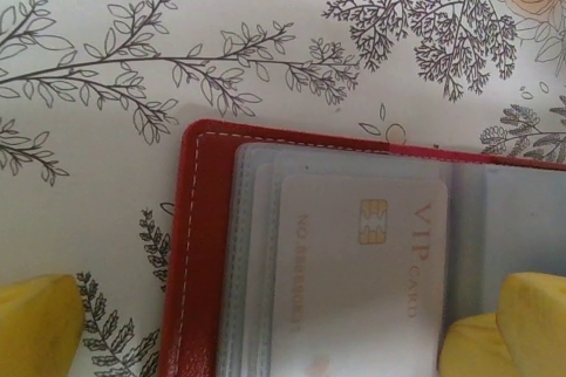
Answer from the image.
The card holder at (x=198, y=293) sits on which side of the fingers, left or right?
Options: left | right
left
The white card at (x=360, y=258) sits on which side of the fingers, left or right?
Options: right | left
right
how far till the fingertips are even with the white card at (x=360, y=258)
21 millimetres.
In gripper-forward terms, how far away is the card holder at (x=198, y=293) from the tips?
6 millimetres.
